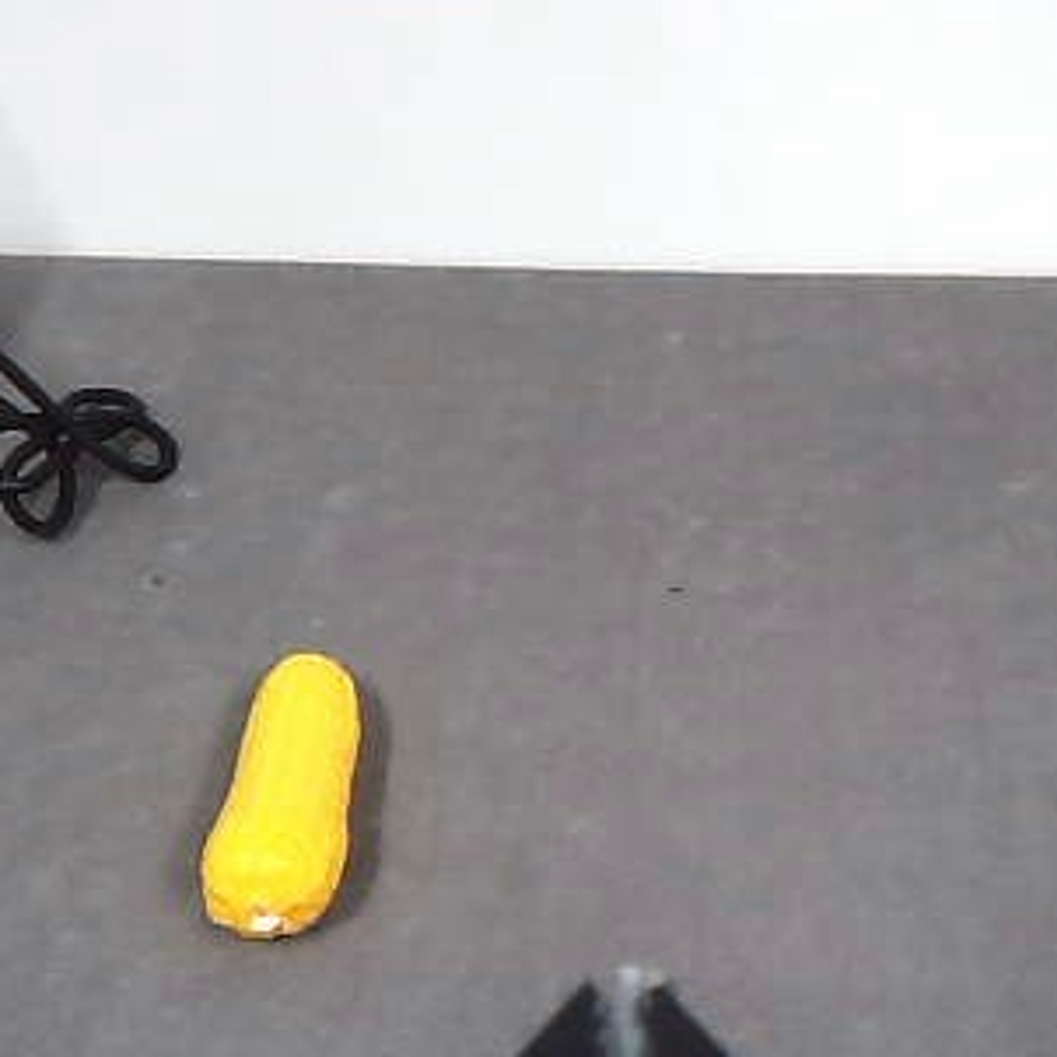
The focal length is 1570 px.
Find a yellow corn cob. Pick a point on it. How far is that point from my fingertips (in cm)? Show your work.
Where the fingertips would meet: pixel (631, 1019), depth ≈ 13.4 cm
Yellow corn cob: pixel (281, 799), depth ≈ 53.3 cm
Forward = object depth − fingertip depth = 53.3 − 13.4 = 39.9 cm
Right of the fingertips ≈ -11.9 cm
Down from the fingertips ≈ 0.3 cm
Total distance = √(forward² + right² + down²) = √(39.9² + (-11.9)² + 0.3²) = 41.6 cm
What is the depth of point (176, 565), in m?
0.68
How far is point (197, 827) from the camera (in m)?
0.57
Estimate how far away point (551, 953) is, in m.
0.54
